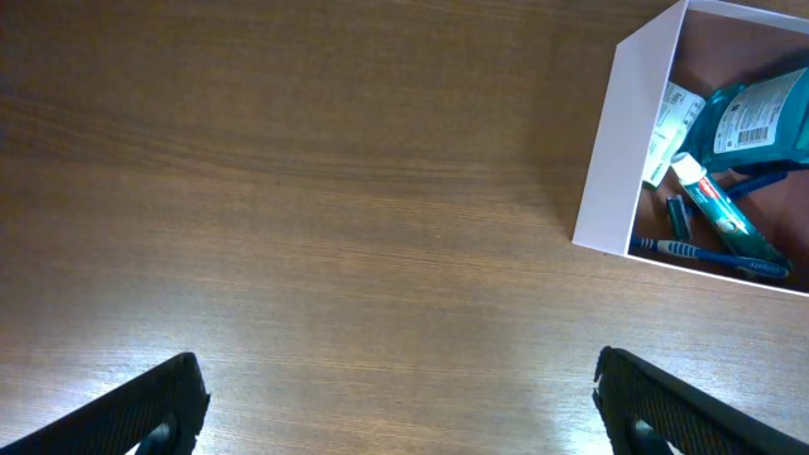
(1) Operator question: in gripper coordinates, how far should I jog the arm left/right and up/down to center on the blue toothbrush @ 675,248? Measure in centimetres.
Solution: right by 25.0 cm, down by 11.0 cm
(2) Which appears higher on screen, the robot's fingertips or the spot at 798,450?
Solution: the robot's fingertips
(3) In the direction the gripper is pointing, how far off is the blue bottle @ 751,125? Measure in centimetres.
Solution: 24.1 cm
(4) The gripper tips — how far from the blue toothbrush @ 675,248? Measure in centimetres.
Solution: 37.7 cm
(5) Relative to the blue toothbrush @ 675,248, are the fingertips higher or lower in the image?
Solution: lower
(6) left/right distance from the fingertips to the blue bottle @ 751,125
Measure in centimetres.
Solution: right by 26.2 cm
